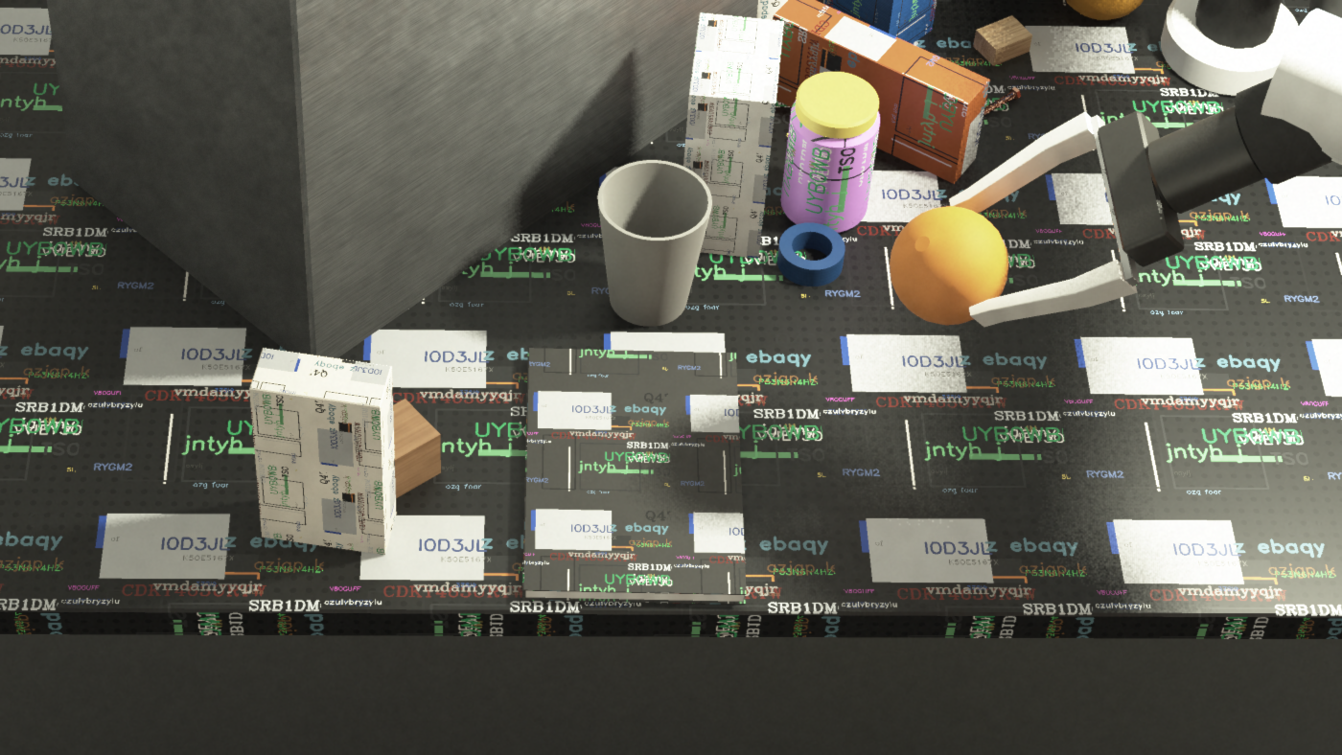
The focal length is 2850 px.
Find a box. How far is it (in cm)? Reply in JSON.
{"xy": [733, 125], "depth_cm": 214.6}
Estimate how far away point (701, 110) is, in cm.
213.8
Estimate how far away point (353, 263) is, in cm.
209.9
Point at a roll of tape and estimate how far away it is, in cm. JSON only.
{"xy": [807, 267], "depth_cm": 221.9}
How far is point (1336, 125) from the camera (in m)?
1.84
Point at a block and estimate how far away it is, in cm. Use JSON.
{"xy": [1003, 40], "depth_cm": 241.2}
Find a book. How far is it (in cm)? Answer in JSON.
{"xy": [633, 477], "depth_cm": 207.6}
